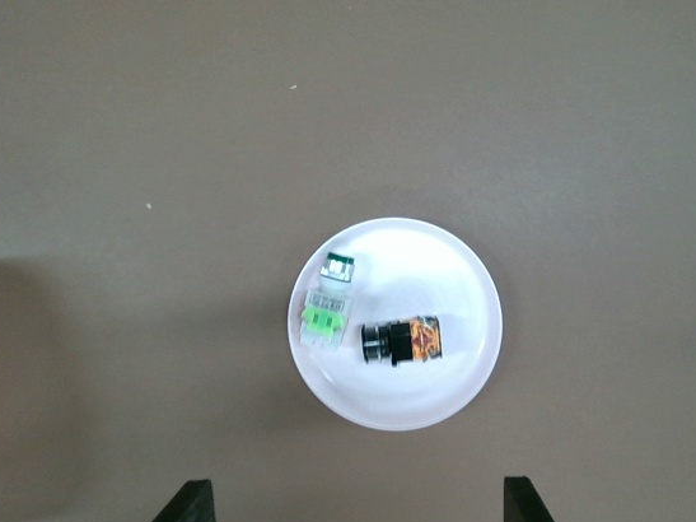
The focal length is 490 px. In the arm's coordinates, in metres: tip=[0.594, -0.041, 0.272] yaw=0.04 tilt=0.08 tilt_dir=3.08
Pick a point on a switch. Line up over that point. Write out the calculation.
Switch: pixel (402, 341)
Going straight down, the gripper lands at: (398, 345)
Gap right in the picture ≈ 0.003 m
Gap up in the picture ≈ 0.004 m
Picture right, in the arm's axes = (cos(yaw), sin(yaw)) = (cos(0.04), sin(0.04)) = (0.999, 0.040)
Picture up, in the arm's axes = (-sin(yaw), cos(yaw)) = (-0.040, 0.999)
Move = gap right × picture right + gap up × picture up = 0.003 × (0.999, 0.040) + 0.004 × (-0.040, 0.999) = (0.003, 0.004) m
New position = tip + move = (0.594, -0.041) + (0.003, 0.004) = (0.597, -0.037) m
Distance to move = √(0.003² + 0.004²) = 0.005 m
Lined up before moving (within 0.02 m)? 0.005 < 0.02, so yes
